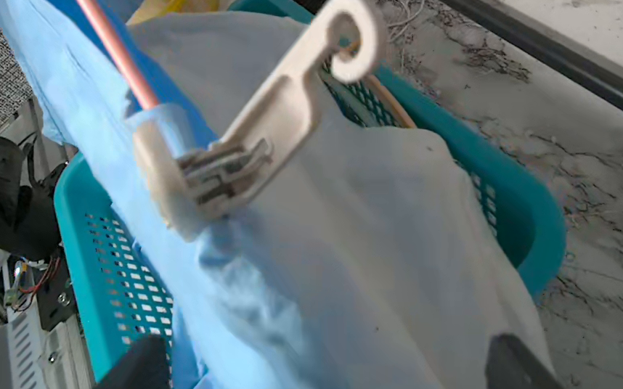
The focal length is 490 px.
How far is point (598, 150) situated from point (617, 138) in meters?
0.01

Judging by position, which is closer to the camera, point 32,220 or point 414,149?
point 414,149

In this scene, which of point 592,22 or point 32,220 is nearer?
point 592,22

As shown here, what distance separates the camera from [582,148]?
0.36 m

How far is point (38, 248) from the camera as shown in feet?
1.82

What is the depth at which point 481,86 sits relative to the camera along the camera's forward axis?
41.8 cm

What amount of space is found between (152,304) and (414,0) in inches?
14.59

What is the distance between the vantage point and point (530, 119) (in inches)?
15.15

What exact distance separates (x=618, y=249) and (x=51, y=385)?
497 mm

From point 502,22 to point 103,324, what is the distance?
390 millimetres

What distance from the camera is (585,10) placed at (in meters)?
0.40

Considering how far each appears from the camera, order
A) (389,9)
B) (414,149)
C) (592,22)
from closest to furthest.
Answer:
(414,149), (592,22), (389,9)

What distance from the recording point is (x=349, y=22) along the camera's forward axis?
0.269ft

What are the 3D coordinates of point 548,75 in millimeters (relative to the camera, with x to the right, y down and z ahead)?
(200, -94, 391)

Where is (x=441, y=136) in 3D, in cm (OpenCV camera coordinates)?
(7.9, -3.4, 29.1)

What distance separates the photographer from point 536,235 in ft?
0.82

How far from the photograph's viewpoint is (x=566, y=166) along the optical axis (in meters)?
0.36
